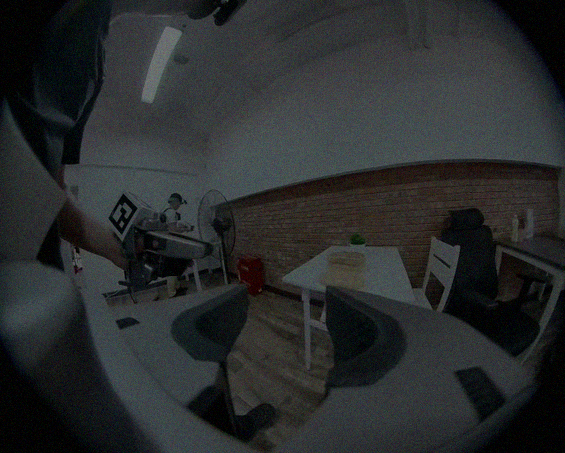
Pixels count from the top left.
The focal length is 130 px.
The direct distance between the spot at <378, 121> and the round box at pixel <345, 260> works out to 3.9 ft.
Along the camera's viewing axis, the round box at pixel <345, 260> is 2.2 ft out.
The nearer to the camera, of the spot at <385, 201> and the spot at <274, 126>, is the spot at <385, 201>.
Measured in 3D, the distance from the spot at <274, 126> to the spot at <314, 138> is 2.1 ft.
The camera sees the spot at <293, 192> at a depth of 5.2 ft.
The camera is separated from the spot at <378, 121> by 2.7 ft.
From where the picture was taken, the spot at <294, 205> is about 5.2 ft away.
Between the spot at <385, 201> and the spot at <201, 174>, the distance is 11.3 ft.
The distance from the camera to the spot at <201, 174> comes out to 9.0 ft.
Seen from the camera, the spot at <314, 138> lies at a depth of 4.0 ft.
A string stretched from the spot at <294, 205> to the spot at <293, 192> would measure 0.5 ft.
